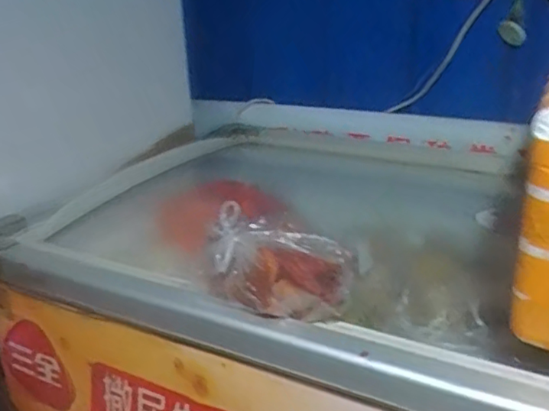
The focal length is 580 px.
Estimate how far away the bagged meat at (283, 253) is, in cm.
69.9
